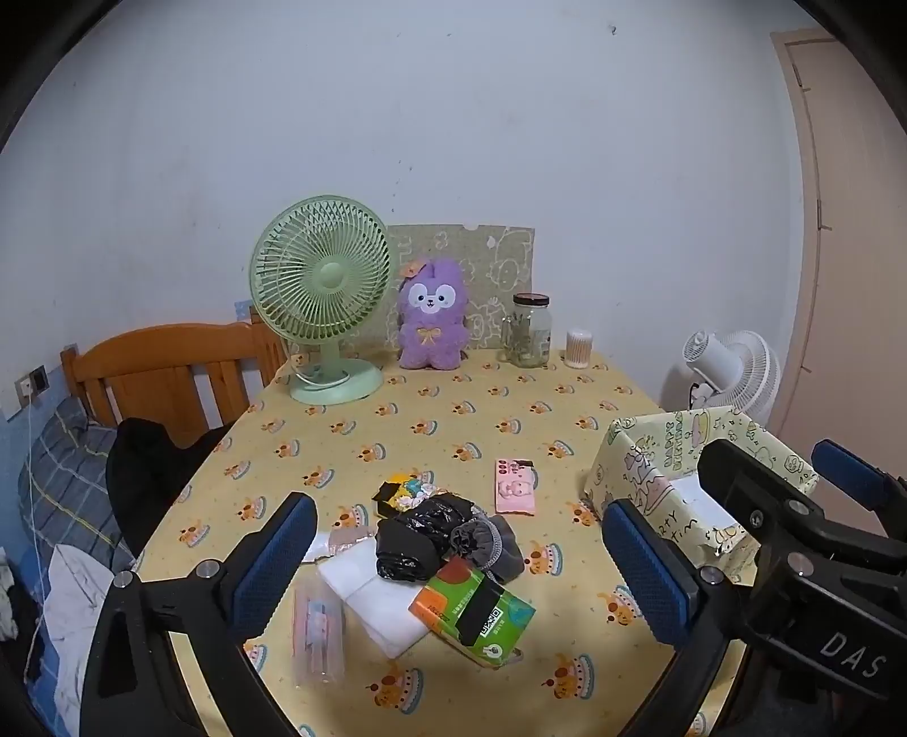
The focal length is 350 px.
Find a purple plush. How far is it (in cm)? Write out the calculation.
Pixel: (432, 300)
Opposite edges: (401, 315), (465, 314)
Size in pixels = sqrt((465 - 401)^2 + (315 - 314)^2) = 64 px
Actual size: about 12.4 cm
Distance = focal length * actual size / size in pixels = 350 * 12.4 / 64 = 67.8 cm
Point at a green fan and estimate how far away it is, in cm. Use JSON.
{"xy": [319, 270], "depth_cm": 41.7}
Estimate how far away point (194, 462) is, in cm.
71.1
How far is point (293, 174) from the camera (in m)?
0.575
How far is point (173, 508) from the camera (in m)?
0.296
